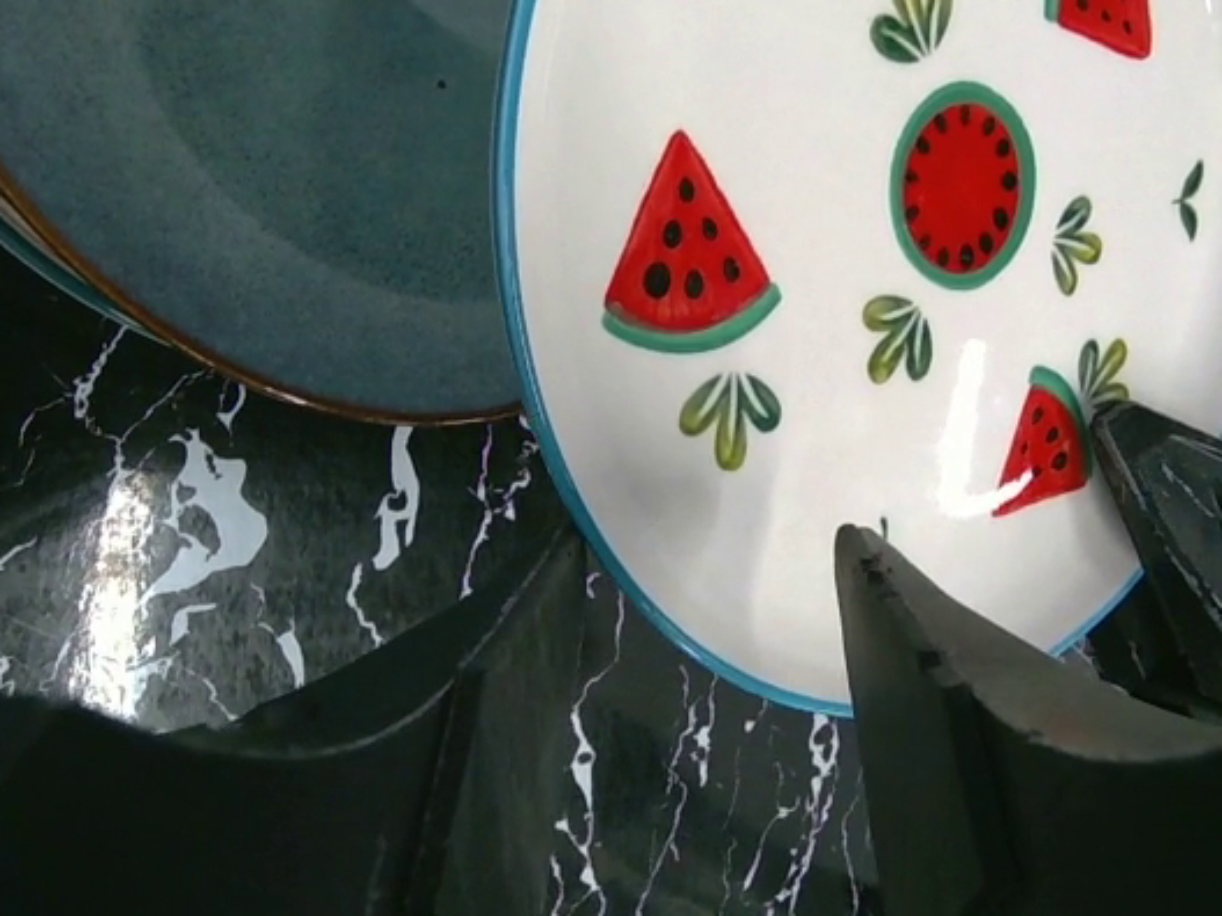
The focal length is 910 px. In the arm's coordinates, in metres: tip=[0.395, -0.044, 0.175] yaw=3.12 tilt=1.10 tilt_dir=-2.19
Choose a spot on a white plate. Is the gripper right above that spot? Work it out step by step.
White plate: pixel (696, 8)
Where the gripper would land: (674, 531)
Error right in the image ≈ -0.009 m (measured parallel to the ground, though from here the point appears right of the landing spot)
Error up in the image ≈ 0.083 m
Image right, in the arm's axes = (cos(yaw), sin(yaw)) = (cos(3.12), sin(3.12)) = (-1.000, 0.022)
Image up, in the arm's axes = (-sin(yaw), cos(yaw)) = (-0.022, -1.000)
Move = error right × image right + error up × image up = -0.009 × (-1.000, 0.022) + 0.083 × (-0.022, -1.000) = (0.007, -0.083) m
Target = tip + move = (0.395, -0.044) + (0.007, -0.083) = (0.402, -0.127) m
Distance to move = √(0.007² + (-0.083)²) = 0.083 m
Lined up (within 0.02 m)? 0.083 ≥ 0.02, so no
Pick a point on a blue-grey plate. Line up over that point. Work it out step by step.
Blue-grey plate: pixel (244, 52)
Where the gripper would land: (674, 531)
Error right in the image ≈ -0.032 m
Error up in the image ≈ 0.098 m
Image right, in the arm's axes = (cos(yaw), sin(yaw)) = (cos(3.12), sin(3.12)) = (-1.000, 0.022)
Image up, in the arm's axes = (-sin(yaw), cos(yaw)) = (-0.022, -1.000)
Move = error right × image right + error up × image up = -0.032 × (-1.000, 0.022) + 0.098 × (-0.022, -1.000) = (0.030, -0.099) m
Target = tip + move = (0.395, -0.044) + (0.030, -0.099) = (0.425, -0.143) m
Distance to move = √(0.030² + (-0.099)²) = 0.103 m
Lined up already (within 0.02 m)? 0.103 ≥ 0.02, so no
